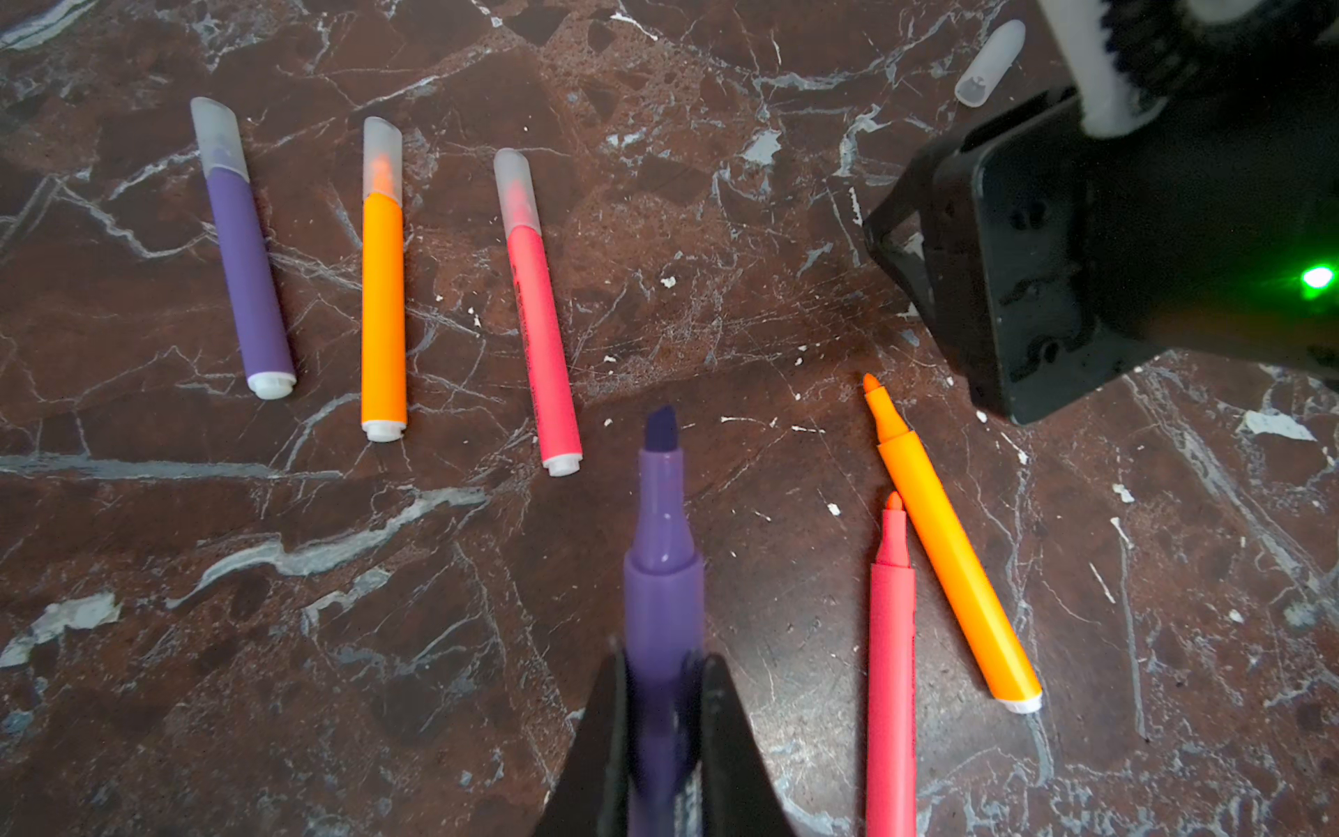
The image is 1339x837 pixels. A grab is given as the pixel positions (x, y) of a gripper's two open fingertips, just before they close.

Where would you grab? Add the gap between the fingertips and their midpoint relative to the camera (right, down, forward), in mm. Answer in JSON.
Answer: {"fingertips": [[215, 262], [292, 234]], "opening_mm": 34, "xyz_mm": [-183, -70, 207]}

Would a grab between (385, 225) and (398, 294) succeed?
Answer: No

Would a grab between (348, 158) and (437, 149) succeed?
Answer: No

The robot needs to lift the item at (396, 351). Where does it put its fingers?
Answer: [[352, 281], [432, 271]]

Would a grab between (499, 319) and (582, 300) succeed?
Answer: Yes

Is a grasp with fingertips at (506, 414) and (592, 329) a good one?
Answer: Yes

